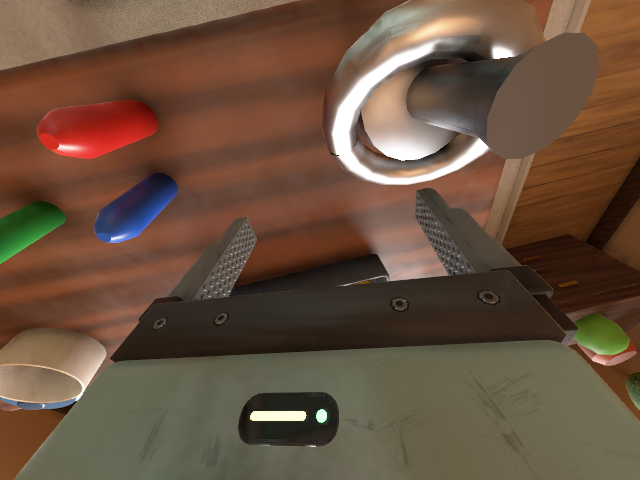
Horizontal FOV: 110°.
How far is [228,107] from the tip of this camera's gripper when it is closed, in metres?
0.143

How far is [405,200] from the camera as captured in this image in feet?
0.918

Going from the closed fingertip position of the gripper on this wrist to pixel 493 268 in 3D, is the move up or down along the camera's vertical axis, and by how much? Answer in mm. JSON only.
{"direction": "down", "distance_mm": 25}

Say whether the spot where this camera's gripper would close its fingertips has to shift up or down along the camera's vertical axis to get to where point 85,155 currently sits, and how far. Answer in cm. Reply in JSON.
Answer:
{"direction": "up", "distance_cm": 3.5}

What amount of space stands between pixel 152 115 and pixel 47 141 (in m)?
0.090

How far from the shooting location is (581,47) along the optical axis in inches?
2.50

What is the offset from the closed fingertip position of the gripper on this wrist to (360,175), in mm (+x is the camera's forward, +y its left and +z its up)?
(12, -23, 31)

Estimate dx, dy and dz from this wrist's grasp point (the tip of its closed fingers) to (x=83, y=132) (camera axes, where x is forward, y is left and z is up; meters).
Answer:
(-0.024, 0.141, 0.045)

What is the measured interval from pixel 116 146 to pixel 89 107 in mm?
23

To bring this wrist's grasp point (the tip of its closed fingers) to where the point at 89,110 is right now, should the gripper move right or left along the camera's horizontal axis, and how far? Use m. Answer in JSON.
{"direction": "left", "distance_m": 0.146}

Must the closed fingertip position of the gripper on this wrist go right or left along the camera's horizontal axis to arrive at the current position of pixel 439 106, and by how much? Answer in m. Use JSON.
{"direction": "right", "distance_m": 0.046}

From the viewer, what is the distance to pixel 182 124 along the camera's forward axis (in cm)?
20.2

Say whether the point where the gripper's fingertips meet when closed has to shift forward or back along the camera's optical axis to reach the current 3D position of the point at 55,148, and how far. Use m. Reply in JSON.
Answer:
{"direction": "back", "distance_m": 0.031}

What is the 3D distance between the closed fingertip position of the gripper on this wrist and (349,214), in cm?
13.3

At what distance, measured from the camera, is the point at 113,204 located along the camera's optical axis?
164mm

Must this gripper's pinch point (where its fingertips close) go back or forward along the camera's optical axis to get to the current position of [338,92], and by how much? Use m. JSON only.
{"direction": "back", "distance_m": 0.041}

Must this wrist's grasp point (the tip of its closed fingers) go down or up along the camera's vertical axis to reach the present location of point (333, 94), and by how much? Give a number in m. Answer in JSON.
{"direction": "up", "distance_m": 0.057}

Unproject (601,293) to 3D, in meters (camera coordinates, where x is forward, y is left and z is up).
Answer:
(1.153, -1.445, -0.275)

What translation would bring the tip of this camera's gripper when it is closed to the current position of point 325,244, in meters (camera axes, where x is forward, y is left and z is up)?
(0.149, -0.001, -0.022)

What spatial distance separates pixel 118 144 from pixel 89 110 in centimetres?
2.2
